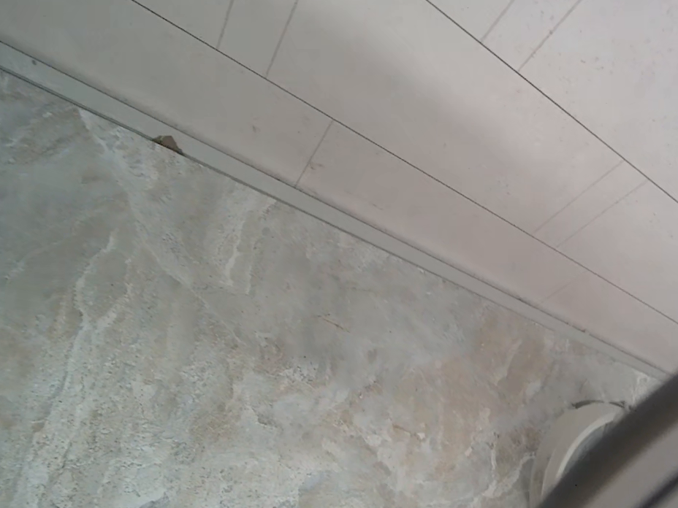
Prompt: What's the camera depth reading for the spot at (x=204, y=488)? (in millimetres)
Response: I'd say 332 mm.

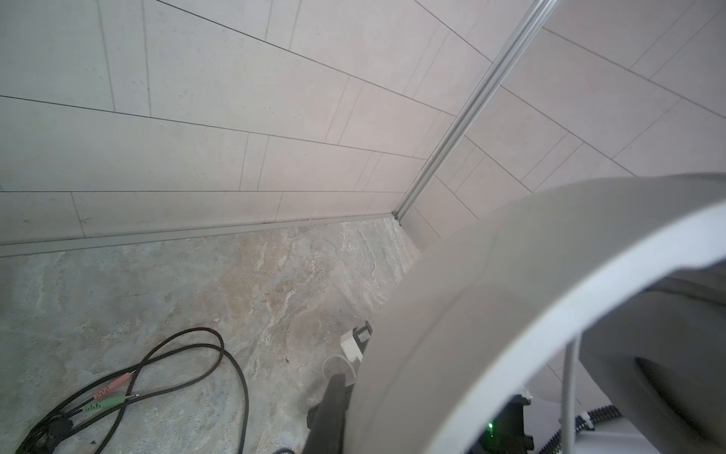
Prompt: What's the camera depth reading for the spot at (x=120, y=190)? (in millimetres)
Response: I'd say 403 mm.

